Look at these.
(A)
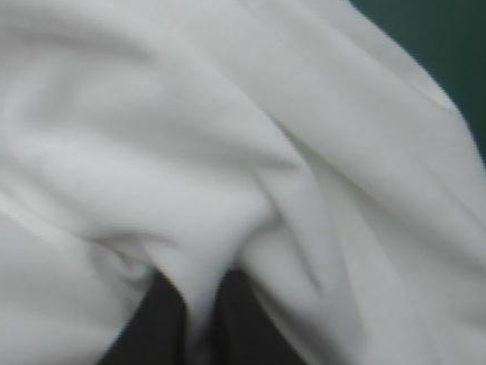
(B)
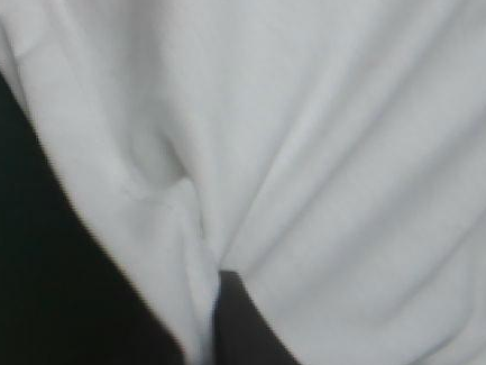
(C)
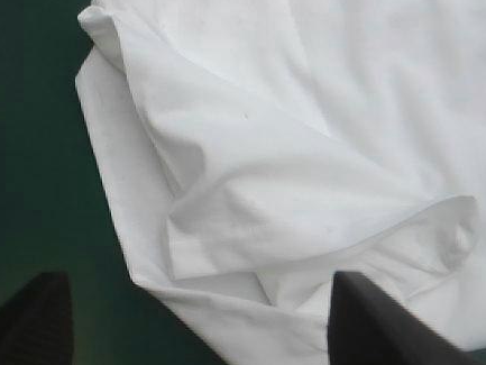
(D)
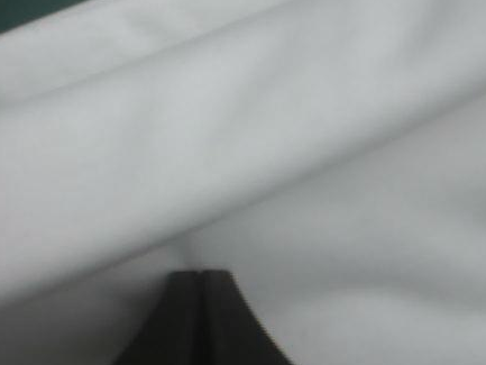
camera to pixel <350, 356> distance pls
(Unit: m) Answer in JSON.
{"estimate_m": 0.136}

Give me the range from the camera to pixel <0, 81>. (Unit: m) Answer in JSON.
{"estimate_m": 0.123}

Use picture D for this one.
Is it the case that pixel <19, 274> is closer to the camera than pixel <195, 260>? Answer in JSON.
{"estimate": true}

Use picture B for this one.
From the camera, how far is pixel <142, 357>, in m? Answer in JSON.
{"estimate_m": 0.082}

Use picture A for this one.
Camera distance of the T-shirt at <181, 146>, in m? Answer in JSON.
{"estimate_m": 0.111}

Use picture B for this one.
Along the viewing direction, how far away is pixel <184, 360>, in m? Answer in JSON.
{"estimate_m": 0.087}

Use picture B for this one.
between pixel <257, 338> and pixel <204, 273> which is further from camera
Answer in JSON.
{"estimate": "pixel <204, 273>"}

